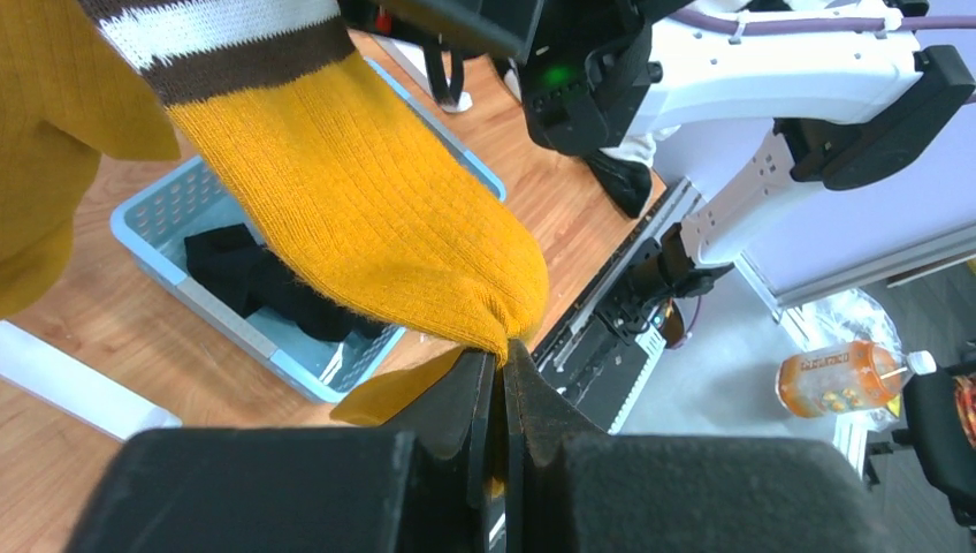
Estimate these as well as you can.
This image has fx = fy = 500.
the yellow fabric at pixel x=388, y=227 distance from lens: 0.130 metres
the bottle distance from lens: 0.728 metres
the bottle width estimate: 0.099 metres
